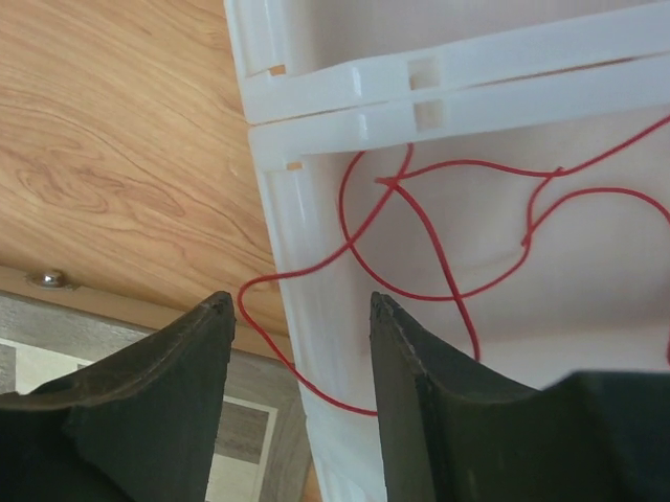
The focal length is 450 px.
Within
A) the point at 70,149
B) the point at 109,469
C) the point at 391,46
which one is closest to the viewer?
the point at 109,469

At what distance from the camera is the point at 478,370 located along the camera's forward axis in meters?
0.081

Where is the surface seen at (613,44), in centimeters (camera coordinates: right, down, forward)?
(6.2, -4.6, 10.1)

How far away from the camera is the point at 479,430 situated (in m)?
0.048

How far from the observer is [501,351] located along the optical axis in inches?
8.11

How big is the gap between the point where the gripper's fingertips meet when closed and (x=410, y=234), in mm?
69

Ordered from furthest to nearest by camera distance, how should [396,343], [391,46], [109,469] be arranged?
[391,46] → [396,343] → [109,469]

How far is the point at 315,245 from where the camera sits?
15.3 centimetres

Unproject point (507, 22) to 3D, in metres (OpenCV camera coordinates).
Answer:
(0.064, -0.085, 0.168)

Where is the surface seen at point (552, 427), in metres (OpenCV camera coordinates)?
(0.018, 0.014, 0.037)

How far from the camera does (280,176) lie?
0.494 feet

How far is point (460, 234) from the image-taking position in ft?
0.635

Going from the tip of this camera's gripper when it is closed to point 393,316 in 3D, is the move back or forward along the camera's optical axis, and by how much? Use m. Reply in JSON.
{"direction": "back", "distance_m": 0.036}

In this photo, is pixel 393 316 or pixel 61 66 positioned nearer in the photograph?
pixel 393 316

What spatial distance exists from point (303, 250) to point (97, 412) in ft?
0.340

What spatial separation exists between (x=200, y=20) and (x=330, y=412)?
0.165 metres

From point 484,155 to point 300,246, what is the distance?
0.085 meters

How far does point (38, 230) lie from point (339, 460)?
0.176 metres

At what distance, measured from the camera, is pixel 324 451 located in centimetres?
18.6

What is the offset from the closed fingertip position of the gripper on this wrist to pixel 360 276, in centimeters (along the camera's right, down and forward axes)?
(2.4, -0.6, 5.2)

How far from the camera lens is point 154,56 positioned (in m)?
0.183

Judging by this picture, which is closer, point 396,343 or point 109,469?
point 109,469

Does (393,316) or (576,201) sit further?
(576,201)

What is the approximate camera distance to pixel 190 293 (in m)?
0.214

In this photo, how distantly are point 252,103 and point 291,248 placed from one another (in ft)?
0.167

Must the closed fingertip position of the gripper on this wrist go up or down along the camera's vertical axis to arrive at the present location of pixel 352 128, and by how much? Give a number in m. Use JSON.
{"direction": "up", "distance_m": 0.048}
